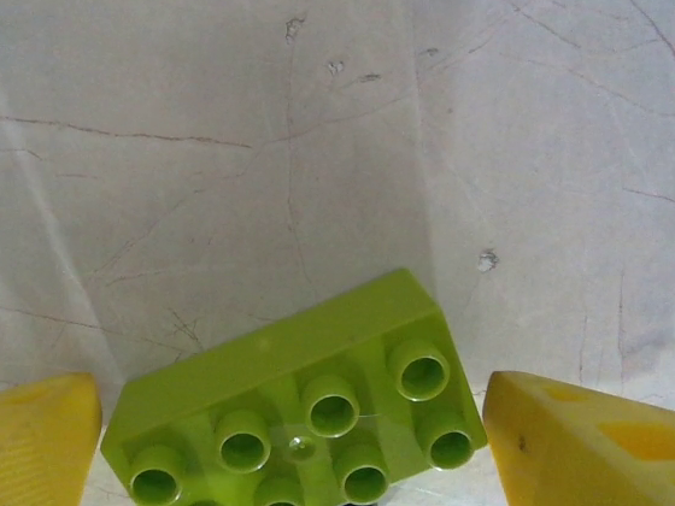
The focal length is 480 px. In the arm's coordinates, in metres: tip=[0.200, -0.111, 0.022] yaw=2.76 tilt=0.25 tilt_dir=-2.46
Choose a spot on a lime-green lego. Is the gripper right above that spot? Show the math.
Lime-green lego: at (344, 399)
Spot straight below the gripper: (291, 398)
Error right in the image ≈ 0.007 m
Error up in the image ≈ 0.006 m
Image right, in the arm's axes = (cos(yaw), sin(yaw)) = (cos(2.76), sin(2.76)) = (-0.928, 0.372)
Image up, in the arm's axes = (-sin(yaw), cos(yaw)) = (-0.372, -0.928)
Move = error right * image right + error up * image up = 0.007 * (-0.928, 0.372) + 0.006 * (-0.372, -0.928) = (-0.009, -0.003) m
Goal = tip + move = (0.200, -0.111) + (-0.009, -0.003) = (0.191, -0.114) m
Distance to move = sqrt((-0.009)^2 + (-0.003)^2) = 0.009 m
Lined up (within 0.02 m)? 0.009 < 0.02, so yes
